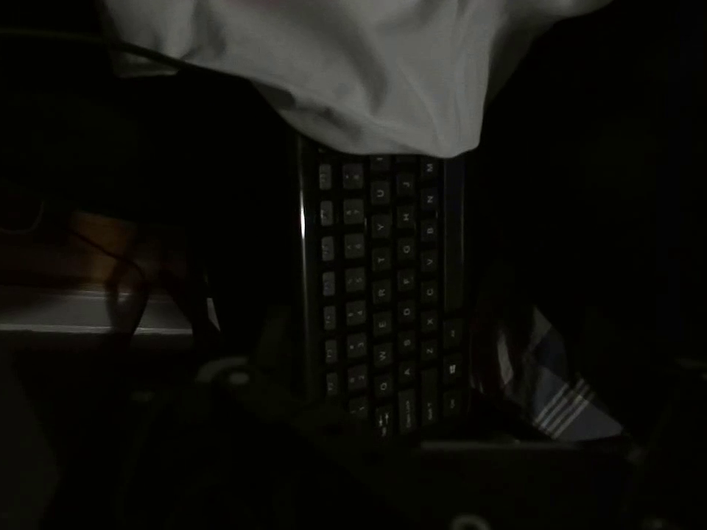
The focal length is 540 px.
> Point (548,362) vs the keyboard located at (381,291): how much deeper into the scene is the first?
0.435 m
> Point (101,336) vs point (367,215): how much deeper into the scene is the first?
0.595 m
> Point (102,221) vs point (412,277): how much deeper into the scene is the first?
0.598 m
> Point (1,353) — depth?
0.794 m
